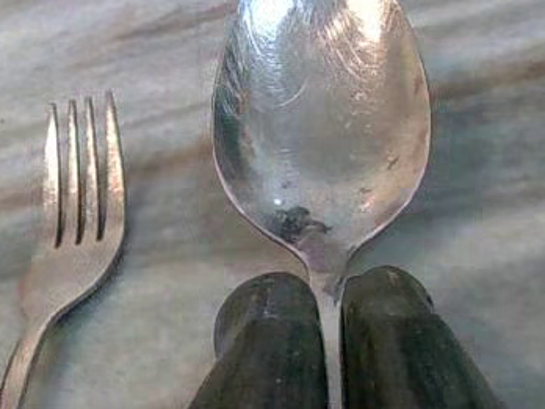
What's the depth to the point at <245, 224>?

12.7 cm

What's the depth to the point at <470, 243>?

10.9 cm

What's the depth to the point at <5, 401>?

11.3 cm

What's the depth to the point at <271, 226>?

12.4 cm

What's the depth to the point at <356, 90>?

12.8 cm

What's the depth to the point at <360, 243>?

11.9 cm

